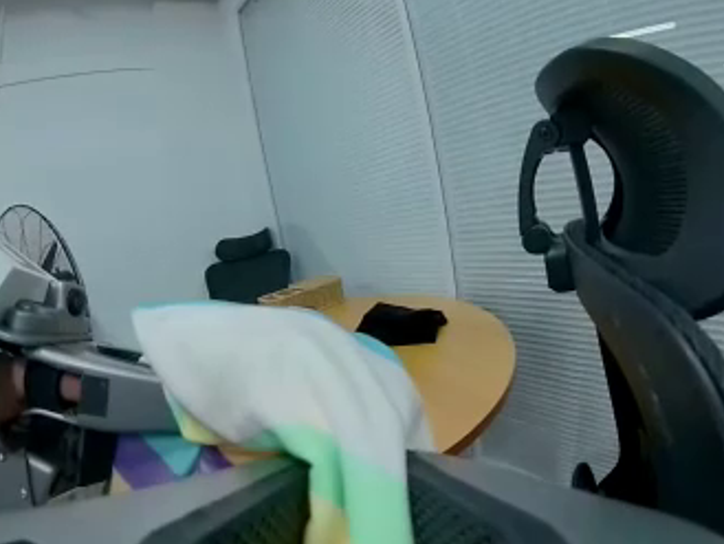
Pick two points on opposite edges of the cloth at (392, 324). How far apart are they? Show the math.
Real span: about 18.3 cm
Endpoints: (362, 320), (437, 330)
Span in pixels = sqrt((437 - 362)^2 + (330 - 320)^2) = 76 px
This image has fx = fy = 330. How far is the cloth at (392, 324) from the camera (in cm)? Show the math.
Distance = focal length * real span / span in pixels = 330 * 18.3 / 76 = 79.5 cm
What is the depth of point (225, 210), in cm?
173.7
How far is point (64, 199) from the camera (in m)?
1.255
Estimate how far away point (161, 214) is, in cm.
154.4
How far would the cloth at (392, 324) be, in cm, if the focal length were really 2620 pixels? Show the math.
Distance = focal length * real span / span in pixels = 2620 * 18.3 / 76 = 630.9 cm
